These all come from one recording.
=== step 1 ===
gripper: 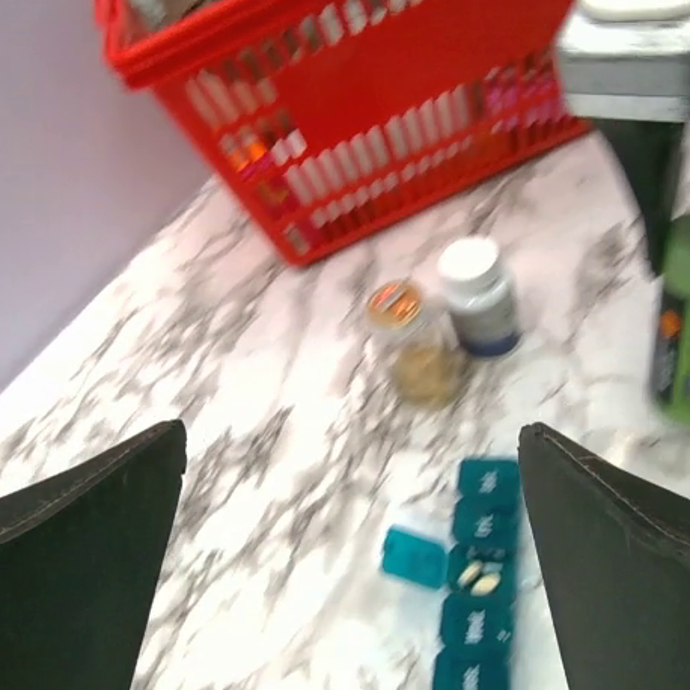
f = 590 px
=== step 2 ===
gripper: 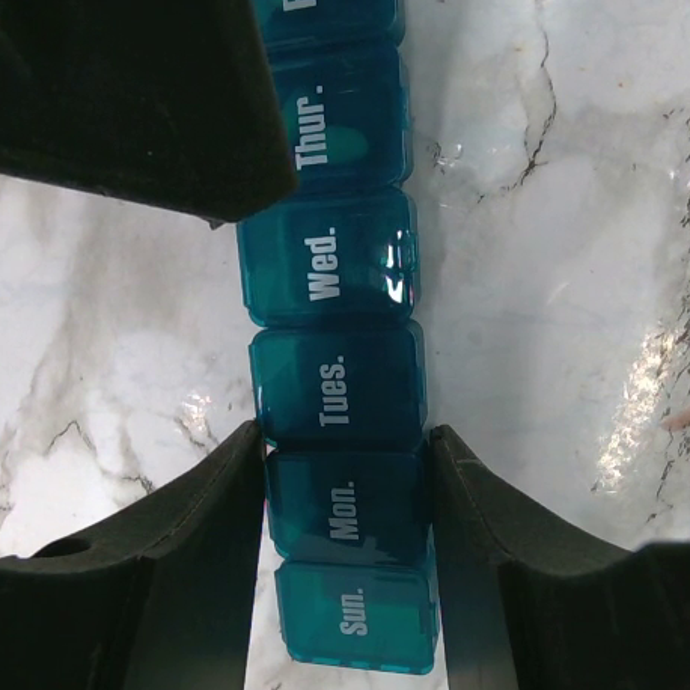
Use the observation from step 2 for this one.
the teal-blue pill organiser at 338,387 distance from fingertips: 2.2 centimeters
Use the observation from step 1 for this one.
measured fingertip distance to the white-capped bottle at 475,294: 26.2 centimeters
